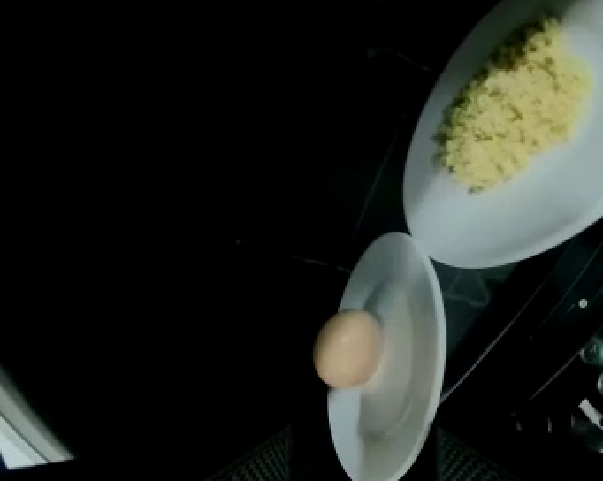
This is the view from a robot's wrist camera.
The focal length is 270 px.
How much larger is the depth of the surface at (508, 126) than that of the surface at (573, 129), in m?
0.026 m
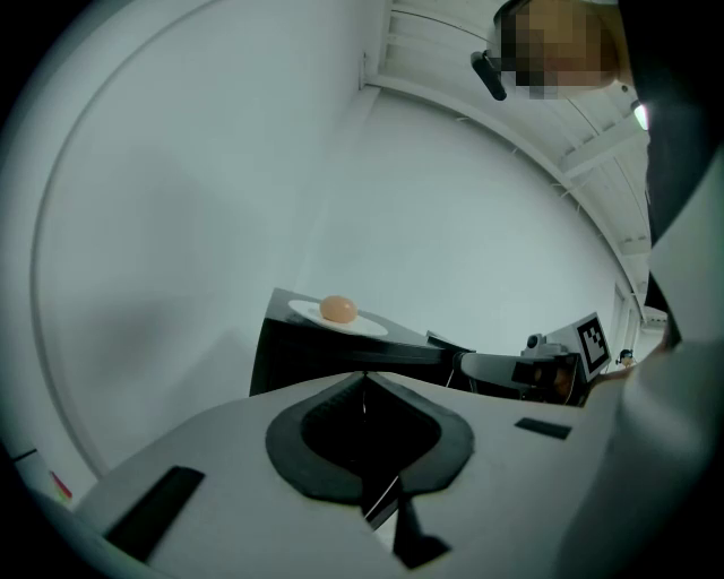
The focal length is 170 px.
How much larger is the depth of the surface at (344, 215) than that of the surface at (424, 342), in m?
0.621 m
